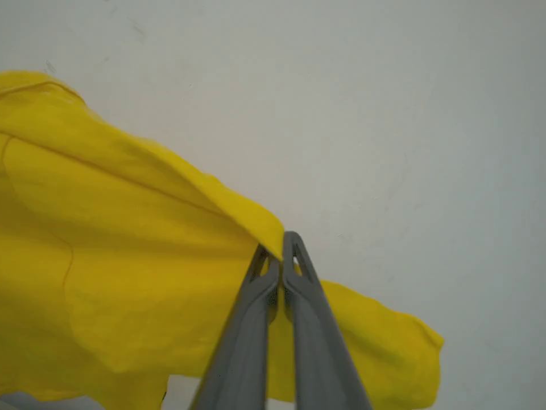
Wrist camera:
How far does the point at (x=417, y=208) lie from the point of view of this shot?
29.3cm
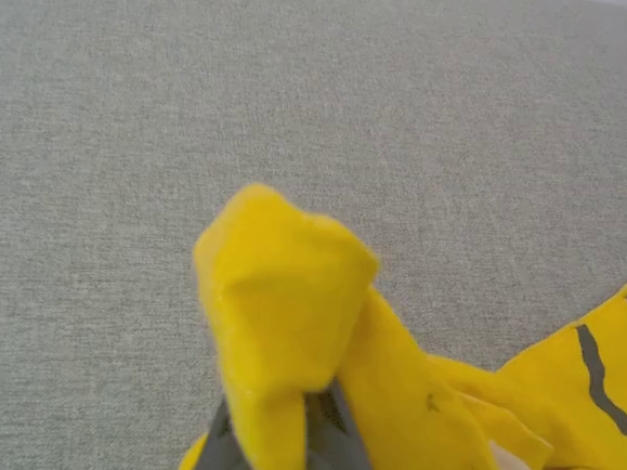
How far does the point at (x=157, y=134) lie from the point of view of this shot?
22.0cm
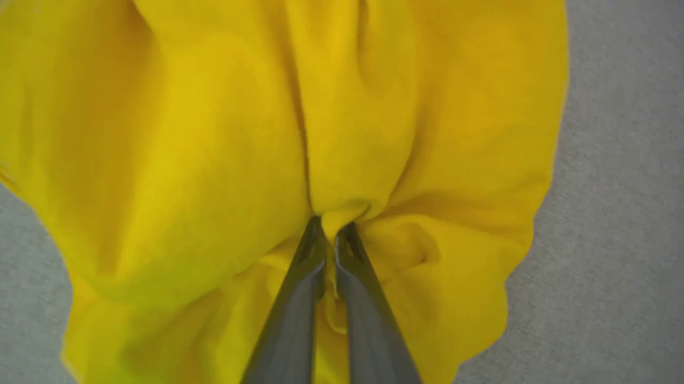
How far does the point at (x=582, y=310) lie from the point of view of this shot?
12.3cm
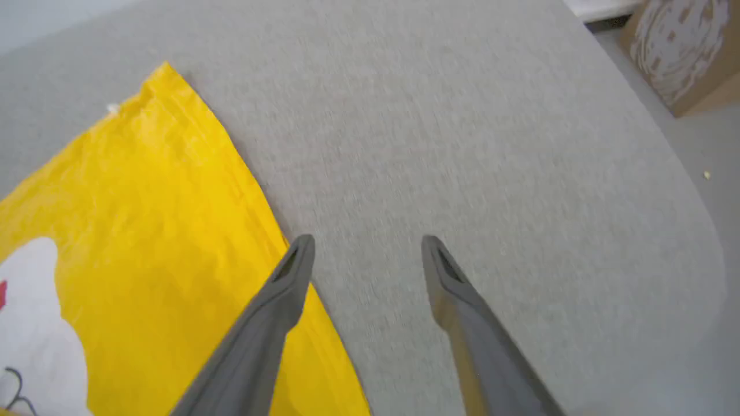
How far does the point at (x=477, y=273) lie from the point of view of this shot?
17.5cm
